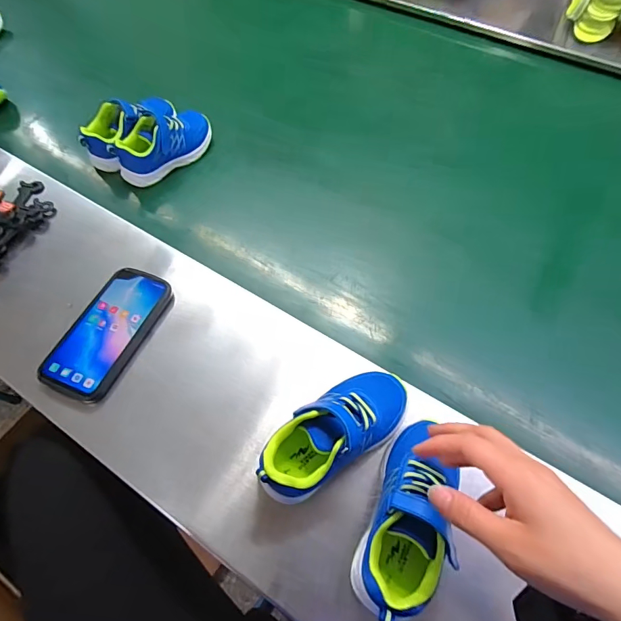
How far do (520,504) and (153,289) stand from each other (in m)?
0.425

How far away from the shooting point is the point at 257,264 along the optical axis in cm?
54.1

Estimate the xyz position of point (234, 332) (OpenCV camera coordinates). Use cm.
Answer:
(-9.0, 2.6, 47.0)

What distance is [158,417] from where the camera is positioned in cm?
41.7

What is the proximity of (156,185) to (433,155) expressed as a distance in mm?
452

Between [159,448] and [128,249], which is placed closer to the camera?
[159,448]

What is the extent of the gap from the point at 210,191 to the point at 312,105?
0.923 ft

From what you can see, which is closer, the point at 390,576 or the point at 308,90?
the point at 390,576

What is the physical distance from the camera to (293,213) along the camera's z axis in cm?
61.3

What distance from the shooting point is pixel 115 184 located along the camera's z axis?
0.634 m

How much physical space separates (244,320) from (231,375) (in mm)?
70

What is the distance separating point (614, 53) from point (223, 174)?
802mm

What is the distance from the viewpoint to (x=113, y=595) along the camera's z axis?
1.327ft

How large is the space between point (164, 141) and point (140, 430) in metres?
0.424

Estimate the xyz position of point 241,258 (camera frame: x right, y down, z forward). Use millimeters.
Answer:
(-95, -72, 543)

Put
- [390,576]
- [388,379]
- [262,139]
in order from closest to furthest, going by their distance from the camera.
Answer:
1. [390,576]
2. [388,379]
3. [262,139]

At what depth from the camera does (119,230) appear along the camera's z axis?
50.5 cm

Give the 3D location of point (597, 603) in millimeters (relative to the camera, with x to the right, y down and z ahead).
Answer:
(147, 150, 203)

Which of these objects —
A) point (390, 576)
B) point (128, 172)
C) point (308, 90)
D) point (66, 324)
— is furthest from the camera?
point (308, 90)

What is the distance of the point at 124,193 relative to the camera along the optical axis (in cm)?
64.8

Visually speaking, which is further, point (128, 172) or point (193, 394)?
point (128, 172)

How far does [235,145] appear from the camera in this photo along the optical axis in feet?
2.240

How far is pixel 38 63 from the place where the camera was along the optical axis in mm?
876
